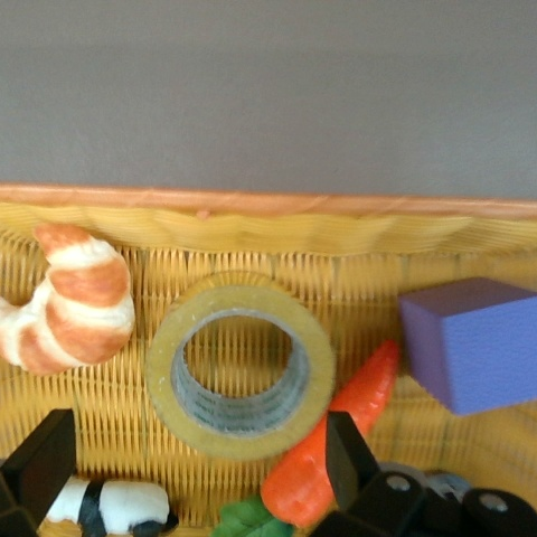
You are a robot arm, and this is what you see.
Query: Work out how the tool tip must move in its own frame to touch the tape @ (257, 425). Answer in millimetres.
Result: Using the gripper's own axes, the move from the fingertips to the tape @ (257, 425) is 29 mm to the right, 44 mm down and 107 mm forward.
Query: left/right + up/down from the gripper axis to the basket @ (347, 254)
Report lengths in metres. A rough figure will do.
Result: It's 0.09 m to the right and 0.06 m up in the gripper's frame.
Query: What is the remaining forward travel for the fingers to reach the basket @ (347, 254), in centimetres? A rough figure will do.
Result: I'd say 14 cm.
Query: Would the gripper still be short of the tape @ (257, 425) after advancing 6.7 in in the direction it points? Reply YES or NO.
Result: NO
